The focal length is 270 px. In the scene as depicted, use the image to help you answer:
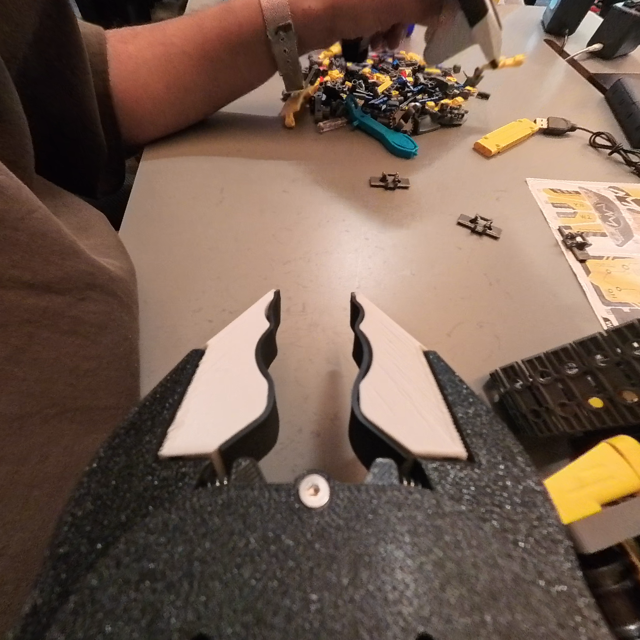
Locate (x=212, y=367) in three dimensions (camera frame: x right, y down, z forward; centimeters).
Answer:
(-3.4, 1.5, 8.6)

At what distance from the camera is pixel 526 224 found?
246 millimetres

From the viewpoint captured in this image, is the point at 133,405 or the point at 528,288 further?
the point at 528,288

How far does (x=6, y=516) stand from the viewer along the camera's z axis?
0.306ft

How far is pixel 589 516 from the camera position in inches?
3.26

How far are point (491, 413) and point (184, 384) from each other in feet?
0.286

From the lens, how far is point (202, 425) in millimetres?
68

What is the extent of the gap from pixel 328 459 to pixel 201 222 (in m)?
0.205

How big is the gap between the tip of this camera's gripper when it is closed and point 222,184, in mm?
172

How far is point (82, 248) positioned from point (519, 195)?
351mm

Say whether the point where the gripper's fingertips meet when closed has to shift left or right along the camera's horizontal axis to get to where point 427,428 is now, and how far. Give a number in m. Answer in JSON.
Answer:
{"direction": "right", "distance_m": 0.027}

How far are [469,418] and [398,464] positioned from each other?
2.3 centimetres

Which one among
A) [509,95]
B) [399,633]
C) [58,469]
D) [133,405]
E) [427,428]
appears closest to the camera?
[399,633]

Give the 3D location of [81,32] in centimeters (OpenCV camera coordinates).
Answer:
(-19.5, -23.5, 21.9)

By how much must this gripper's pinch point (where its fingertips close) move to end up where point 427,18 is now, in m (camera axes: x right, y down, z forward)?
(0.096, -0.255, 0.088)

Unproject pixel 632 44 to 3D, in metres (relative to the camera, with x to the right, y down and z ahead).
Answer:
(0.482, -0.425, 0.414)

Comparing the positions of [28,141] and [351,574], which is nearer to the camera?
[351,574]

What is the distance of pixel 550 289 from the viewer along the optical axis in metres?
0.213

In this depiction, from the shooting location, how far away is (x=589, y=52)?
432 mm

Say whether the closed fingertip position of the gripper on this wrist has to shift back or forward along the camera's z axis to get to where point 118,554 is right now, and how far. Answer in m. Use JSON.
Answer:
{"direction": "back", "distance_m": 0.109}

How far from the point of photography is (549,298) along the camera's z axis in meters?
0.209

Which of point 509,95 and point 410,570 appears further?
point 509,95

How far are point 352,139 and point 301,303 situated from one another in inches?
8.38

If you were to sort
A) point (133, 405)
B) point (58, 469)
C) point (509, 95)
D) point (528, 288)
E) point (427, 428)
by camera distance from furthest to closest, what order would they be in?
point (509, 95) > point (528, 288) > point (133, 405) > point (58, 469) > point (427, 428)

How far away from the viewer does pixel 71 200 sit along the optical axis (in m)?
0.184

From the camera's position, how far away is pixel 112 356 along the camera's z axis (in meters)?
0.138

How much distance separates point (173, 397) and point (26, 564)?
92 mm
